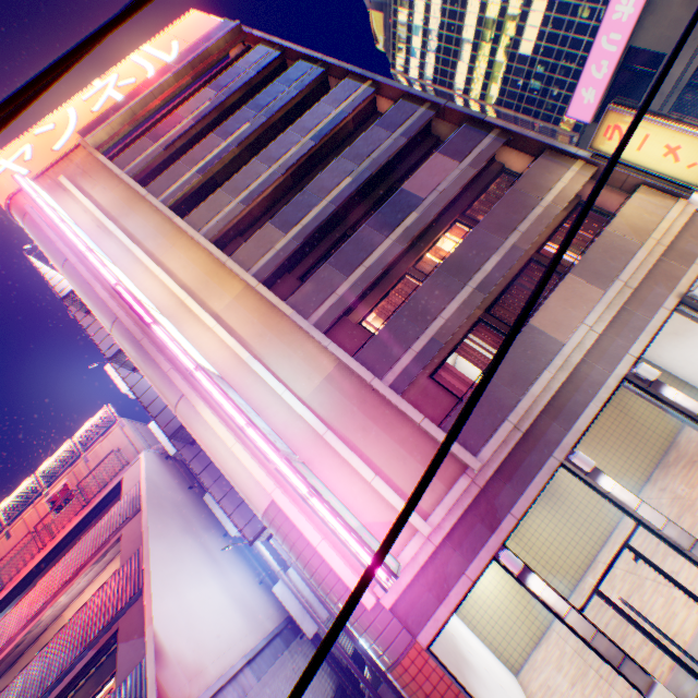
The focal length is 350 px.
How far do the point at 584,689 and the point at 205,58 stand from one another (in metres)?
29.5

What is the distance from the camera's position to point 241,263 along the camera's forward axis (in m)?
12.6

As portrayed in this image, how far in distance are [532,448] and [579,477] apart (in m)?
1.27

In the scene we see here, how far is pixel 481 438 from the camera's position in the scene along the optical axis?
8883 mm

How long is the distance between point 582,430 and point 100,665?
15494 mm

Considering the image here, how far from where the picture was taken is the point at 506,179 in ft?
45.9

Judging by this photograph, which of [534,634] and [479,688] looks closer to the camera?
[479,688]

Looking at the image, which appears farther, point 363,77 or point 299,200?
point 363,77

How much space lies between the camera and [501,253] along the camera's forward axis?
35.6 feet

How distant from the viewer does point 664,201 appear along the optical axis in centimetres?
1052

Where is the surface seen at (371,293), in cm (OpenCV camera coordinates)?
(81, -201, 1271)

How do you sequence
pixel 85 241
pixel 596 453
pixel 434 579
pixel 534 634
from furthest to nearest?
pixel 596 453, pixel 534 634, pixel 85 241, pixel 434 579

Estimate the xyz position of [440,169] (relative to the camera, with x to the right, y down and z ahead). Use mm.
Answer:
(3290, -6482, 12609)

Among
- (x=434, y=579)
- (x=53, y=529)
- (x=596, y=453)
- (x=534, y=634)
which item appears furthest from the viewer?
(x=53, y=529)

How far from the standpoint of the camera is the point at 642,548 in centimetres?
1145

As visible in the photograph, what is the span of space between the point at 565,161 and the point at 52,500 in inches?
1057

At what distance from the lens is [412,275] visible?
1286 cm

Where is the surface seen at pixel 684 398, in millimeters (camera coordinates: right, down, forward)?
(8288, 1226, 8625)

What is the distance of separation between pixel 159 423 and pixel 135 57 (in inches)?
837

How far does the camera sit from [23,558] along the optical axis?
1645 cm

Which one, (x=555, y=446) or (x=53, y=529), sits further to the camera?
(x=53, y=529)

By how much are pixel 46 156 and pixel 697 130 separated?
2631 centimetres

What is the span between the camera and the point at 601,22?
53.3ft
